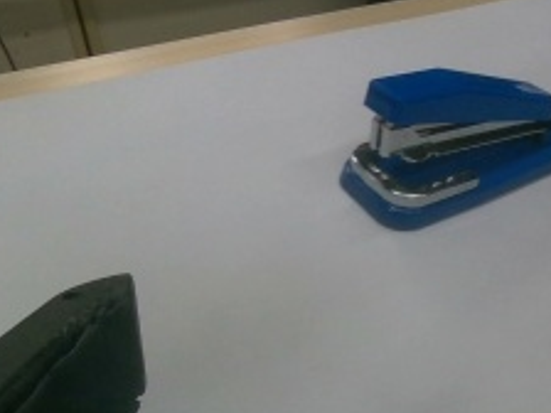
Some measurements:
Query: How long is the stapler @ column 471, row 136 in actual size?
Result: Roughly 11.6 cm
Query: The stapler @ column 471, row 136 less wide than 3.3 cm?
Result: No
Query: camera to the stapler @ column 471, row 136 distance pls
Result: Roughly 26.5 cm
